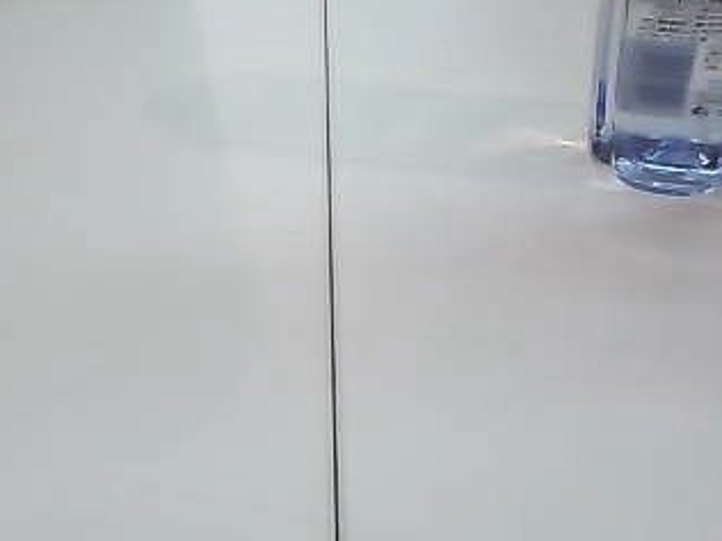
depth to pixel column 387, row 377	12.2 inches
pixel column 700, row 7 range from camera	13.6 inches
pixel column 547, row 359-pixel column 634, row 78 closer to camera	pixel column 547, row 359
